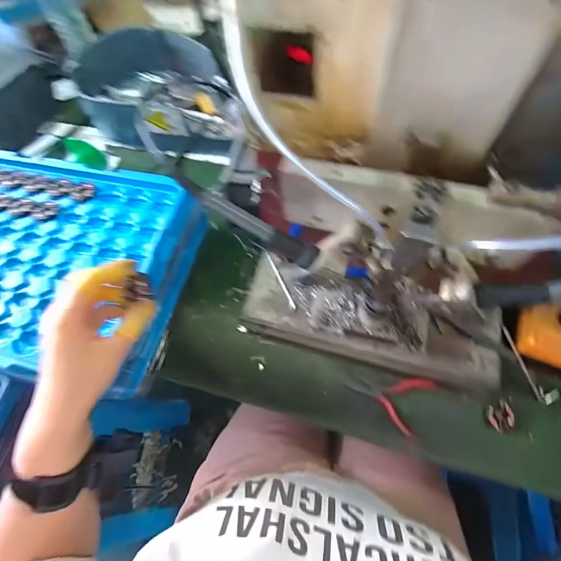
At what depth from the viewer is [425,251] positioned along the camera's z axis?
0.213m

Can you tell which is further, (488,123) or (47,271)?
(47,271)

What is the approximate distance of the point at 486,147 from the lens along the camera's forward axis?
0.202m

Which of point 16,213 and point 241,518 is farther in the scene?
point 16,213

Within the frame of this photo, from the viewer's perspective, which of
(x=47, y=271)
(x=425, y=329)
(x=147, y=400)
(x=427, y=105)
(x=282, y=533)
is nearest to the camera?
(x=427, y=105)

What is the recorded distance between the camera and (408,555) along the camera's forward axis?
0.272 metres

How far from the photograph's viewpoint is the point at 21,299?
394mm

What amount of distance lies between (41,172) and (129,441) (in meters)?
0.395

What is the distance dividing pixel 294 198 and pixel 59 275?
1.055 ft

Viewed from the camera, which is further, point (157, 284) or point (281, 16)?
point (157, 284)

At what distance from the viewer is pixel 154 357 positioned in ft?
1.382

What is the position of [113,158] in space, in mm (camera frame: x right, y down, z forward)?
(-304, -222, 597)

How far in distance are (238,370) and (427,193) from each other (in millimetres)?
339

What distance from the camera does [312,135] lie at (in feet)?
0.901

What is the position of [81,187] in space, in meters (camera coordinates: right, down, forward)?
(-0.272, -0.128, 0.447)

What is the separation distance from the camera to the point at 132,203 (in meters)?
0.433

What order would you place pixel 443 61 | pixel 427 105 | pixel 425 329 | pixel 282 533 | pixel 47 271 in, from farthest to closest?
pixel 47 271, pixel 425 329, pixel 282 533, pixel 427 105, pixel 443 61

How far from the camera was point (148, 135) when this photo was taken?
0.565 m

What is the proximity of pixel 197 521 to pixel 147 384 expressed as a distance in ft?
0.609

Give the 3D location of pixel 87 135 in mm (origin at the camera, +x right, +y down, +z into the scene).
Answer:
(-400, -300, 678)

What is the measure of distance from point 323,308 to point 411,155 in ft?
0.700

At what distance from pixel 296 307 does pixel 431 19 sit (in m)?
0.298

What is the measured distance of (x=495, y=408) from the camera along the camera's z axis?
1.221 feet
